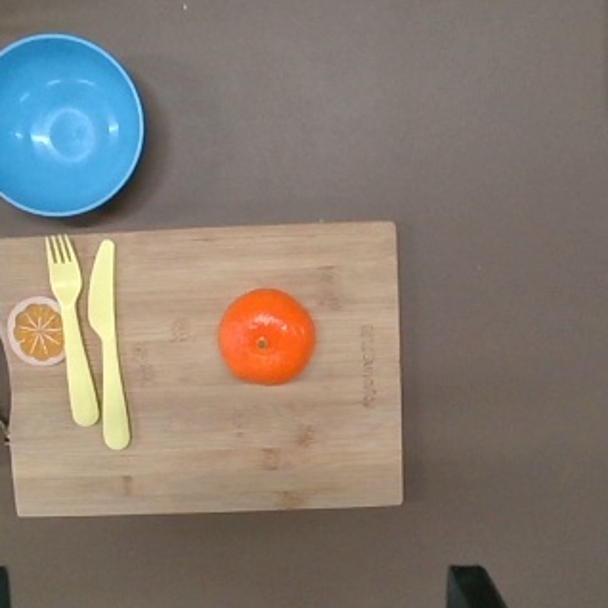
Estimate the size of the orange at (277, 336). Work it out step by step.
Real size ≈ 7.3 cm
Edge pixels: (218, 336), (314, 336)
Size in pixels = 314 − 218 = 96 px
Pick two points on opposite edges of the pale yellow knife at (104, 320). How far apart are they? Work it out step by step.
Real size ≈ 16.6 cm
Edge pixels: (98, 248), (115, 448)
Size in pixels = √((115 − 98)² + (448 − 248)²) = 201 px
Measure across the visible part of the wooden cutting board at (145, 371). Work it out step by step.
Real size ≈ 32.1 cm
Edge pixels: (9, 376), (397, 363)
Size in pixels = √((397 − 9)² + (376 − 363)²) = 388 px
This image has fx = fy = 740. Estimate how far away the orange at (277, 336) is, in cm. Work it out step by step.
Depth = focal length × real size / size in pixels = 740 × 7.3 / 96 = 56.3 cm
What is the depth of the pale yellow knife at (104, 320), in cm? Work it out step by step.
Depth = focal length × real size / size in pixels = 740 × 16.6 / 201 = 61.1 cm
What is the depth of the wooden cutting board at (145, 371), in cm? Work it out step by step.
Depth = focal length × real size / size in pixels = 740 × 32.1 / 388 = 61.2 cm
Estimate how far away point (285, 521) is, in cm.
63.7
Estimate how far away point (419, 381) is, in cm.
62.1
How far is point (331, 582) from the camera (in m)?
0.64
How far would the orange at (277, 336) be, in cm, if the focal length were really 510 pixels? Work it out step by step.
Depth = focal length × real size / size in pixels = 510 × 7.3 / 96 = 38.8 cm
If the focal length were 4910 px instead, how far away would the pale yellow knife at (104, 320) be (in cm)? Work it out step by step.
Depth = focal length × real size / size in pixels = 4910 × 16.6 / 201 = 405.5 cm
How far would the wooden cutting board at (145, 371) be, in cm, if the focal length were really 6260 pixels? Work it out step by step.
Depth = focal length × real size / size in pixels = 6260 × 32.1 / 388 = 517.9 cm
